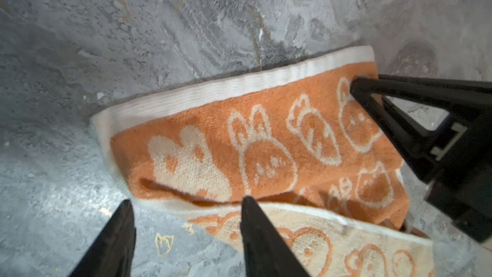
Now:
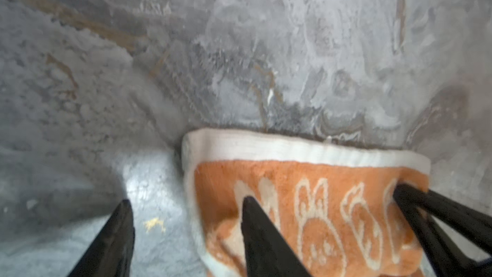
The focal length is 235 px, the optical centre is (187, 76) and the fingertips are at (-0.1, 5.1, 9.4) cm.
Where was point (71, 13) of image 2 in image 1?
out of view
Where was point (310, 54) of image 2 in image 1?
[288, 3]
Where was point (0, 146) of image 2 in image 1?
[83, 51]
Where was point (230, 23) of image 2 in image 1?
out of view
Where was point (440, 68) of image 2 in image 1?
[403, 24]
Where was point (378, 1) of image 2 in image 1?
out of view
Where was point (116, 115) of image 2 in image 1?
[153, 37]
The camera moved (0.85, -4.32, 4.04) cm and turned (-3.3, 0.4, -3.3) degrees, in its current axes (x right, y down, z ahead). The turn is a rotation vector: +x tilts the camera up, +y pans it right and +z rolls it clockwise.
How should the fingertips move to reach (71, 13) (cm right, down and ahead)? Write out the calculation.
In image 1: out of view, so can't triangulate
Depth ≈ 7.7 cm
Right of the camera ≈ -3.8 cm
Down from the camera ≈ -1.9 cm
From the fingertips = (right, down, depth) − fingertips = (-3.8, -1.9, 7.7) − (-0.1, 5.1, 9.4) = (-3.7, -7.0, -1.7) cm
Would closing now pinch that exact spot? no
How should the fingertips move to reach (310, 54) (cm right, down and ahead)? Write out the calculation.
In image 1: (288, 3)
Lens distortion: small, but non-square pixels can throw off triangulation
Depth ≈ 12.7 cm
Right of the camera = (x − centre x) × depth / focal length = (310 − 187) × 12.7 / 235 = 6.6 cm
Down from the camera = (y − centre y) × depth / focal length = (54 − 76) × 12.7 / 235 = -1.2 cm
From the fingertips = (right, down, depth) − fingertips = (6.6, -1.2, 12.7) − (-0.1, 5.1, 9.4) = (6.7, -6.3, 3.3) cm
Would closing now pinch that exact spot? no
